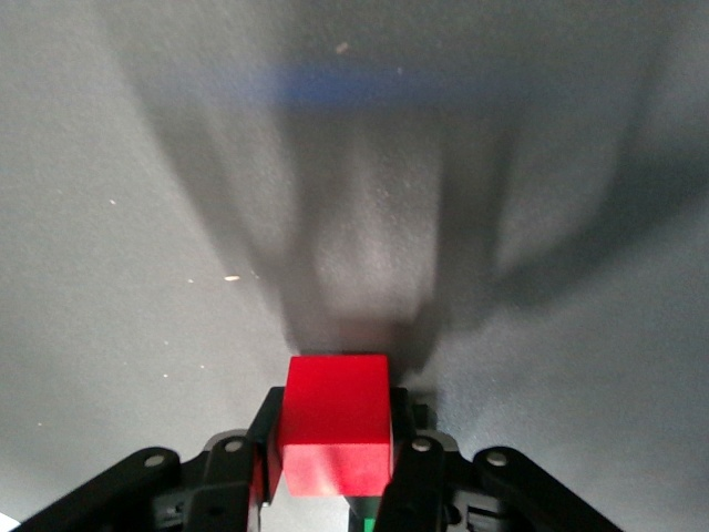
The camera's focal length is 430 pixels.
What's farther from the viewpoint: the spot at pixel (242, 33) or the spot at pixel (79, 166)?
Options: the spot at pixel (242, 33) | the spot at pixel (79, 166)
the spot at pixel (79, 166)
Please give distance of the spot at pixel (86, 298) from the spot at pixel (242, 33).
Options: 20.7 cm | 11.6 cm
11.6 cm
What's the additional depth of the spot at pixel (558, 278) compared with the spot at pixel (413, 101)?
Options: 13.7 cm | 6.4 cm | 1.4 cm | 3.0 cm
3.0 cm
